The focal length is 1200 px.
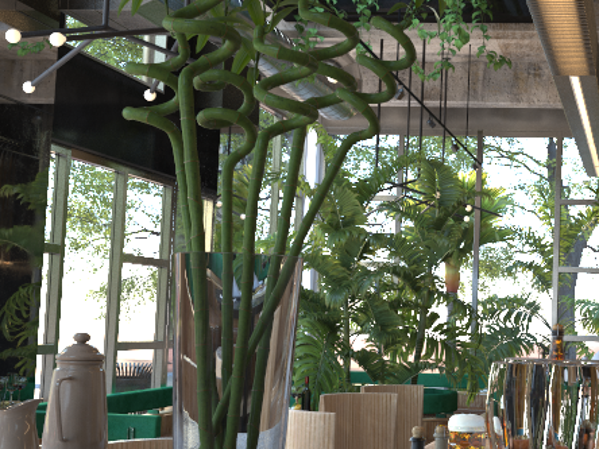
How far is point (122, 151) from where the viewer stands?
9.60 meters

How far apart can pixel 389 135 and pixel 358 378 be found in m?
2.97

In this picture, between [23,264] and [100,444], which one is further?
[23,264]

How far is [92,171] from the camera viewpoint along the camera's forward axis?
946 centimetres

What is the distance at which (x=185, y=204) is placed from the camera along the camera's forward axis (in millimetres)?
1994

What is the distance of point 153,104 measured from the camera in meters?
10.1

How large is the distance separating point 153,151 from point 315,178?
187 inches

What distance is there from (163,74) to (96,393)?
684 mm

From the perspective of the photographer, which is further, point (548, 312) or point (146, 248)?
point (548, 312)

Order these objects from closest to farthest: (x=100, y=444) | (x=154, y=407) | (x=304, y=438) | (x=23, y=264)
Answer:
1. (x=100, y=444)
2. (x=304, y=438)
3. (x=23, y=264)
4. (x=154, y=407)

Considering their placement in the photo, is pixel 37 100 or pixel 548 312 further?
pixel 548 312

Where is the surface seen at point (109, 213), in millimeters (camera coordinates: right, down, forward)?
(-1441, -85, 9769)

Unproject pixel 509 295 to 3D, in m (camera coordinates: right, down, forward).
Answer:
(2.49, 0.86, 14.17)

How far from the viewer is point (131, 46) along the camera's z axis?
990 cm

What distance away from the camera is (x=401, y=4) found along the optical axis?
1.91 metres

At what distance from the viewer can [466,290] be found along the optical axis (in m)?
14.3

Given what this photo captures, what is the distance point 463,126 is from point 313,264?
4.29 m

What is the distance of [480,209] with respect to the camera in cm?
1331

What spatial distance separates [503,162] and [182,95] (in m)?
12.7

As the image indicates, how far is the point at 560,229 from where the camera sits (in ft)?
46.2

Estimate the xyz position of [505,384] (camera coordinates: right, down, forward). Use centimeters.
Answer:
(35, 27, 202)

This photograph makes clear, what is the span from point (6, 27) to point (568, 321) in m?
8.49

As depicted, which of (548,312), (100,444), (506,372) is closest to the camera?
(506,372)
